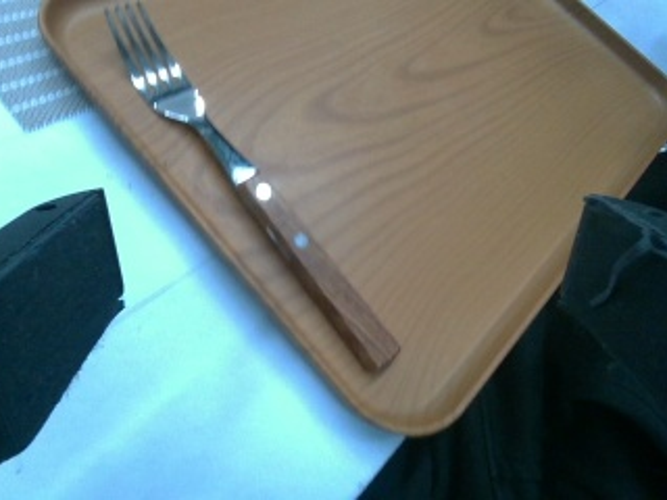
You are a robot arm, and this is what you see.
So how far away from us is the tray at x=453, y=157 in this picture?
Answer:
0.260 meters.
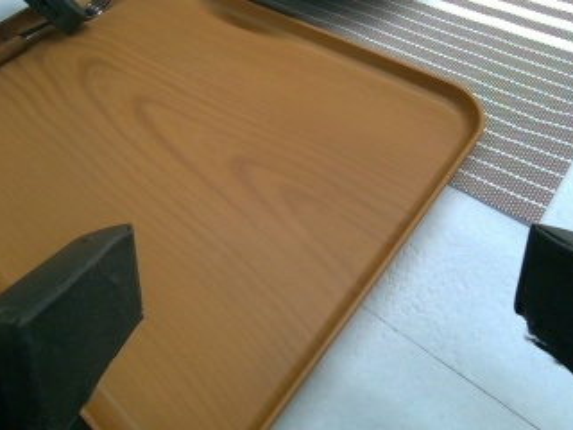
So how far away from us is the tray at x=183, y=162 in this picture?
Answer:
0.244 meters.
